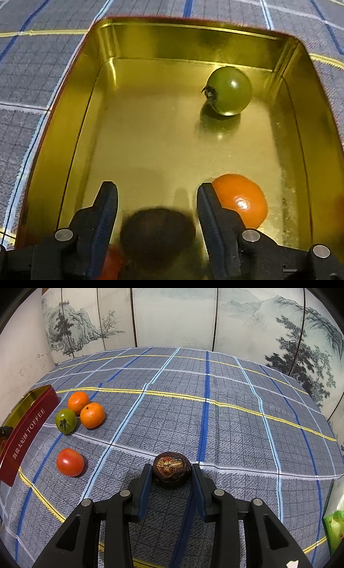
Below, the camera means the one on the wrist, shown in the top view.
As far as I can tell, point (239, 252) is 7.2 centimeters from the camera.
The z-distance from the camera to the gold tin at (155, 38) is 19.4 centimeters.
Measured from the camera, point (26, 158) is 16.7 centimeters away.
